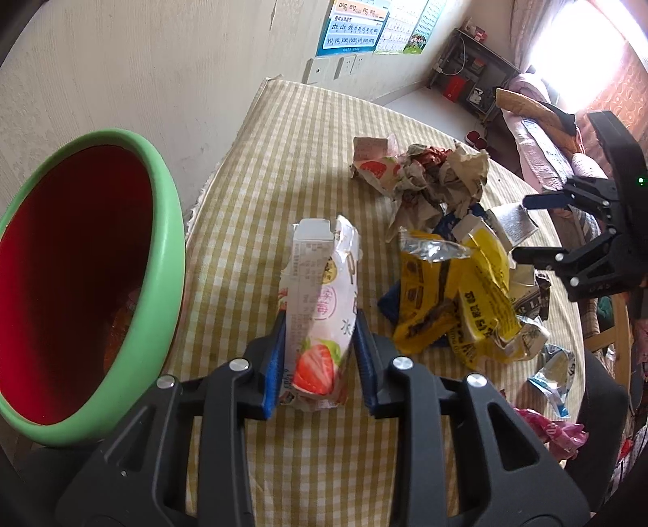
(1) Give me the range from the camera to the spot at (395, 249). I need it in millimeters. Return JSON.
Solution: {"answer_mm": 188}
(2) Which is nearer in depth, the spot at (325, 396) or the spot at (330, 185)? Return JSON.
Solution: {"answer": "spot at (325, 396)"}
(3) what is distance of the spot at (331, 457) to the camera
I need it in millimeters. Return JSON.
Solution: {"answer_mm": 108}
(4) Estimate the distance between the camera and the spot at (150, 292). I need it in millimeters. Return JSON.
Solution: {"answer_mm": 98}
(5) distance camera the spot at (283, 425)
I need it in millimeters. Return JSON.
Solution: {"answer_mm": 113}
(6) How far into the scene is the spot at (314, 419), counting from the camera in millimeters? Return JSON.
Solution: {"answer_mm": 118}
